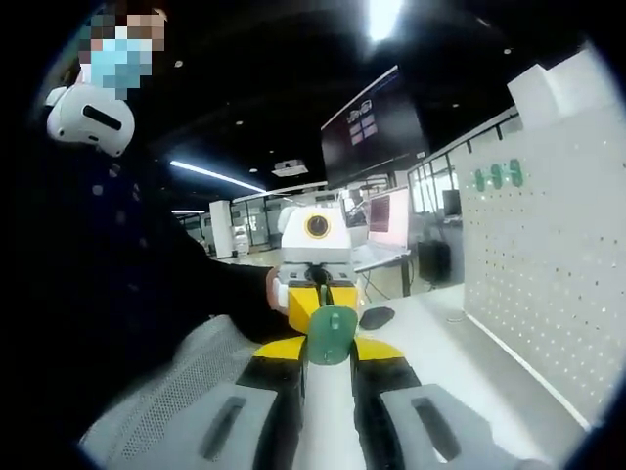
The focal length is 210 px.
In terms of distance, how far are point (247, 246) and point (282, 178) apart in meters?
1.930

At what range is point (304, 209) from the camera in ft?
0.753

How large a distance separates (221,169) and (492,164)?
4.549m

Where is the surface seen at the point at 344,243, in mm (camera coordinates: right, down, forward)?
(21, 3, 229)

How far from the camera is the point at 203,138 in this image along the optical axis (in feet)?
8.114

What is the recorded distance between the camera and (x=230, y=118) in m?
2.252

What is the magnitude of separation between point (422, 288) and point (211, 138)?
3.708 m

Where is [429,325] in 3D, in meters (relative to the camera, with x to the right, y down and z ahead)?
(0.247, 0.201, 0.419)

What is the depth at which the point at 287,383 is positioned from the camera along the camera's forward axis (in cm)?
6.7

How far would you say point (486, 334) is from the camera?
12.06 inches

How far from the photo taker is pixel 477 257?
0.353 meters

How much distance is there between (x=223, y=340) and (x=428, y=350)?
14.61 inches

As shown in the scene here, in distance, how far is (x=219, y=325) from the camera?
0.265 meters

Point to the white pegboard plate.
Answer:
(548, 263)

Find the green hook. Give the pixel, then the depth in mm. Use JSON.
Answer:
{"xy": [332, 335], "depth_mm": 101}

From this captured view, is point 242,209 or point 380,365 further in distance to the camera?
point 242,209

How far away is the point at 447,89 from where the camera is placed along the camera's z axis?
201.4 centimetres

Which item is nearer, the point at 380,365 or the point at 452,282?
the point at 380,365

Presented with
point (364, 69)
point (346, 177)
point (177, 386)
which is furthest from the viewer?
point (364, 69)
